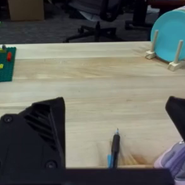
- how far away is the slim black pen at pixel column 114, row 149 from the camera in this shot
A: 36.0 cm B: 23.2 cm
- A: 36.0 cm
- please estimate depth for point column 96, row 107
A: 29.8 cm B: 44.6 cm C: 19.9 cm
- B: 44.6 cm
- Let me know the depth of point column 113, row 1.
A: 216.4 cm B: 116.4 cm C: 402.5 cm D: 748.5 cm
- A: 216.4 cm
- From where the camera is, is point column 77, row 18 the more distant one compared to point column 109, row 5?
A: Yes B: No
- A: Yes
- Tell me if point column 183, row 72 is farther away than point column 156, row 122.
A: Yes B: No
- A: Yes
